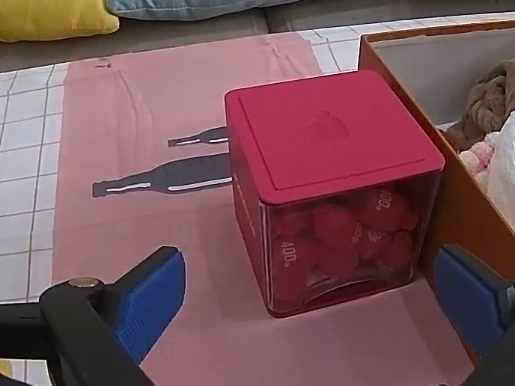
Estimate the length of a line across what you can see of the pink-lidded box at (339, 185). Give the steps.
Real size ≈ 15.8 cm
Endpoints: (320, 76), (359, 297)
Size in pixels = √((359 - 320)² + (297 - 76)²) = 224 px
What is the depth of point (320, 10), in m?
0.770
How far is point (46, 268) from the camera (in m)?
0.393
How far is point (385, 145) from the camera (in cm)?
34.6
